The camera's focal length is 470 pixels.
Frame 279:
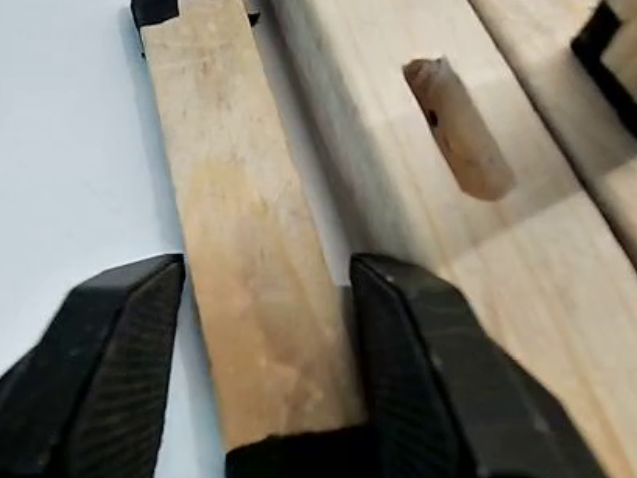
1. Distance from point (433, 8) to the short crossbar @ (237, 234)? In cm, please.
6.7 centimeters
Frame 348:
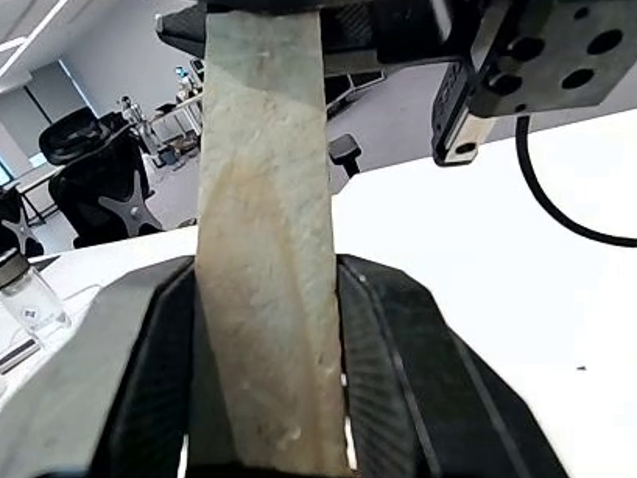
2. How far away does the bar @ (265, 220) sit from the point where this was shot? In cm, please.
9.2 centimeters
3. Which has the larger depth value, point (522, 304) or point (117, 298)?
point (522, 304)
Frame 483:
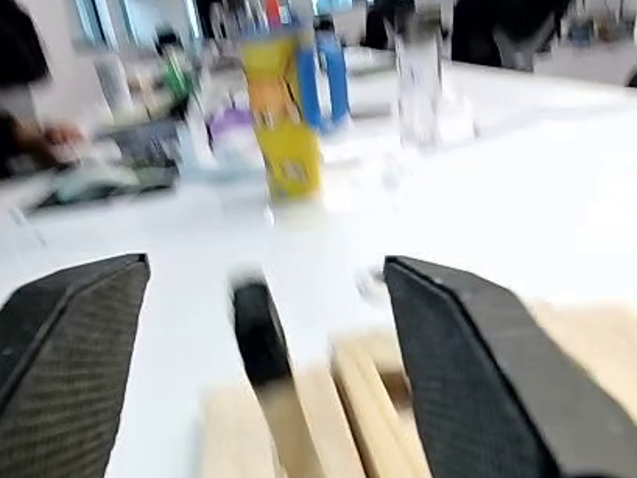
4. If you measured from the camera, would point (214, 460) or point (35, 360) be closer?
point (35, 360)
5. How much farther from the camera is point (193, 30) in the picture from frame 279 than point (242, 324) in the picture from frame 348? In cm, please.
2.9 centimeters
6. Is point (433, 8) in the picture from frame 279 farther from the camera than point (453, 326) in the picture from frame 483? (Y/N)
Y
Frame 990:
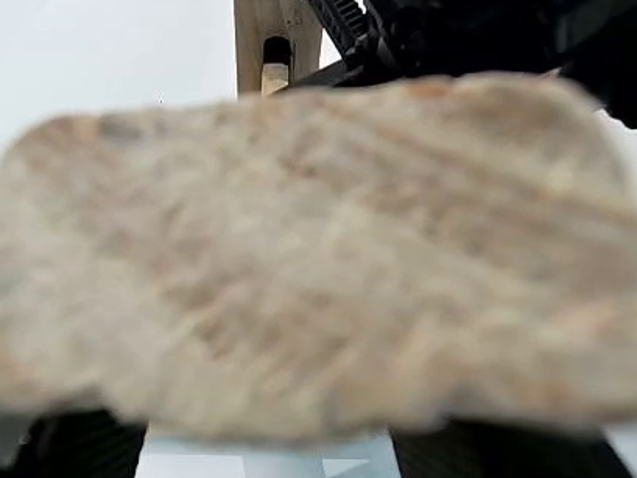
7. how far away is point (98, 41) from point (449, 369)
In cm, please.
40.9 centimeters
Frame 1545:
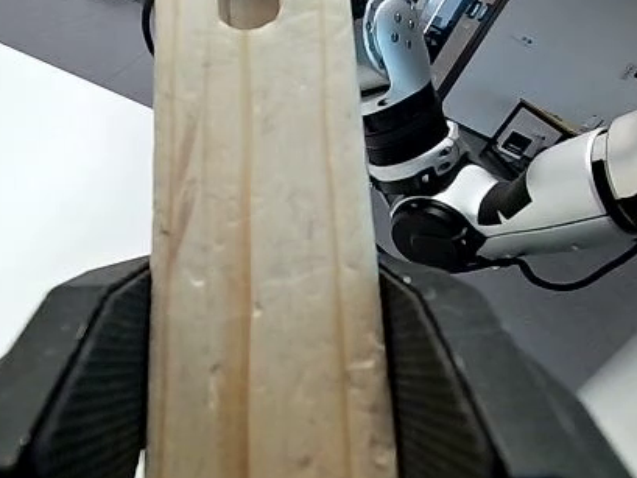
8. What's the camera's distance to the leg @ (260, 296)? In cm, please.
7.9 centimeters
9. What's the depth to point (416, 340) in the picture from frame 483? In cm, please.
8.6 centimeters
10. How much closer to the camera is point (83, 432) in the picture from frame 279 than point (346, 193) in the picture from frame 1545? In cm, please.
2.8 centimeters
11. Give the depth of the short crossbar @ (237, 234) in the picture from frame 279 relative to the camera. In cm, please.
9.3 centimeters
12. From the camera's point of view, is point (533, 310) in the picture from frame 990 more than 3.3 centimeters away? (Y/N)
Y
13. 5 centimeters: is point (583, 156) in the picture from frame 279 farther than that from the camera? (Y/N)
Y
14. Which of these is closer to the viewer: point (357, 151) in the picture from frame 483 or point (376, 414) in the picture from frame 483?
point (376, 414) in the picture from frame 483
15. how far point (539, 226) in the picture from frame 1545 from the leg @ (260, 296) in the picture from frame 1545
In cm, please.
29.6 centimeters
